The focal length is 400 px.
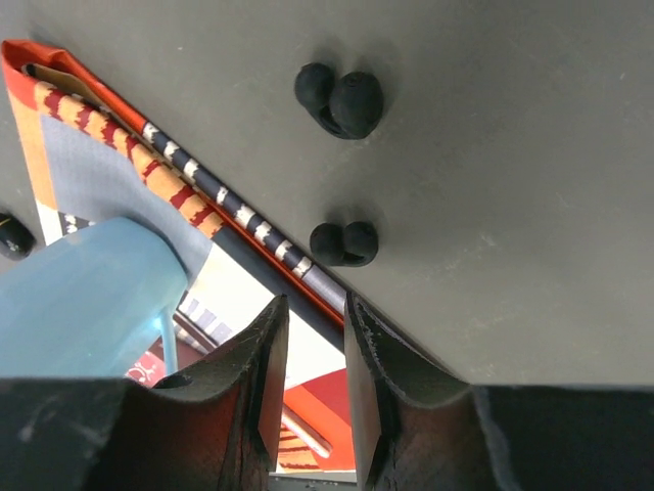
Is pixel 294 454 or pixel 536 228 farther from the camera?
pixel 294 454

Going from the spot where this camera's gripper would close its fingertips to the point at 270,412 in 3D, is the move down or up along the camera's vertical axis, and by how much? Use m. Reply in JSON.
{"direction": "down", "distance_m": 0.018}

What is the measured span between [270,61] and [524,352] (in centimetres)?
13.8

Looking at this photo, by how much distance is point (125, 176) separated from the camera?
0.202 metres

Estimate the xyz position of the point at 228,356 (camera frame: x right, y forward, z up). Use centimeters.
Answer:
(-2.2, 8.8, -2.4)

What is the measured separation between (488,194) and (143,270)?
17.9cm

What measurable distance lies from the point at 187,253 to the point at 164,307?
3.3 cm

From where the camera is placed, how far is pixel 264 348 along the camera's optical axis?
9.2 centimetres

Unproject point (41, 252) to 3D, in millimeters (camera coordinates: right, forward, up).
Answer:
(-147, 204, -2)

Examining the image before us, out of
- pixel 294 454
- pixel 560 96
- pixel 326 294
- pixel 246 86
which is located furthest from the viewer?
pixel 294 454

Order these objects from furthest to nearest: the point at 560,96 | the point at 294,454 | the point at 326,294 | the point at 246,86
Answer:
the point at 294,454 → the point at 326,294 → the point at 246,86 → the point at 560,96

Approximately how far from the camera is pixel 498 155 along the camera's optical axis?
0.110 meters

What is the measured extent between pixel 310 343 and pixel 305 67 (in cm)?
15.2

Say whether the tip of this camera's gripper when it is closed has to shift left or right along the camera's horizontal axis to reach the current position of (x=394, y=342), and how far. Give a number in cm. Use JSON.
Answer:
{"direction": "right", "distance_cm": 2.0}

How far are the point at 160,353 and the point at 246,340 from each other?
268 millimetres

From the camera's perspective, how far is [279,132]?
14.3 cm

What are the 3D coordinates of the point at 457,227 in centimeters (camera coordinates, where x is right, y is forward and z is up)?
(4.3, 13.1, 0.7)

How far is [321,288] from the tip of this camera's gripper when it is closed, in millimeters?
31

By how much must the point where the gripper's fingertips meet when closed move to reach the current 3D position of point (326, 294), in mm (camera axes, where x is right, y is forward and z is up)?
(4, 32, 0)

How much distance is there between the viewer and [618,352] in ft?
0.428

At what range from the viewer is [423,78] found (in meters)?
0.107

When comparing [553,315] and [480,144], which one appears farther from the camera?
[553,315]

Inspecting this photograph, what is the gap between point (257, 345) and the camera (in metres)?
0.094

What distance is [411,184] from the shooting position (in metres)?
0.130

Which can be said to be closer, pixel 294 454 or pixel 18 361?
pixel 18 361

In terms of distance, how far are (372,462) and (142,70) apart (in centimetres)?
16.1

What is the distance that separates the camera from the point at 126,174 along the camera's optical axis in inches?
7.88
